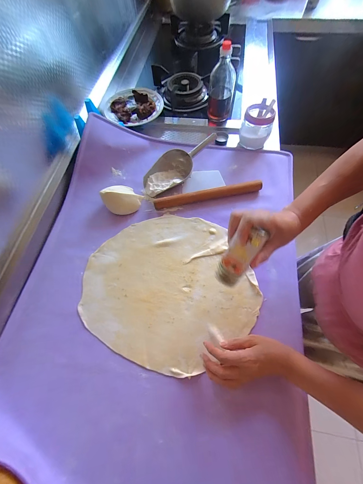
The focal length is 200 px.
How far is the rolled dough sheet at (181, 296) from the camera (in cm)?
44.2
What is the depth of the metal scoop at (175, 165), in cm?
56.1
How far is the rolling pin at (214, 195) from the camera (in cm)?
53.2
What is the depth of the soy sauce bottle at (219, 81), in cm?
59.4
